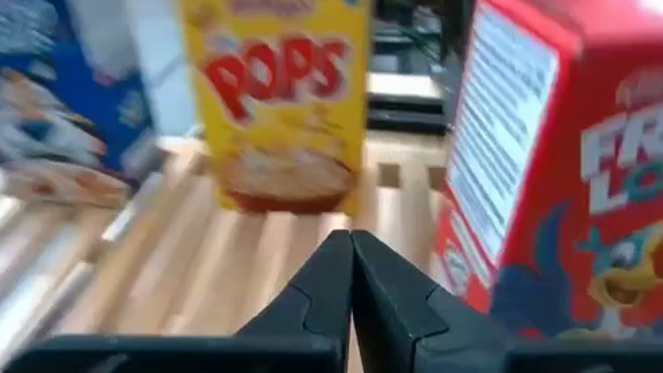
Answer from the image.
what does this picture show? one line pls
A dark gripper in front of several cereal boxes standing on a slatted wooden surface.
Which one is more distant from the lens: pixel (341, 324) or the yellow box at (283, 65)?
The yellow box at (283, 65).
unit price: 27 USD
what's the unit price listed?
The unit price is 27 USD.
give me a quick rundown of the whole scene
A dark gripper points into the view from the bottom, over a light slatted wooden surface. A yellow Pops cereal box stands toward the back, a red Froot Loops box is on the right, and a blurry blue box is on the left. The background is out of focus.
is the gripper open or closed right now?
It looks closed, with the two dark fingers meeting at the tips.
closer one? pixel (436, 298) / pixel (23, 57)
Pixel (436, 298).
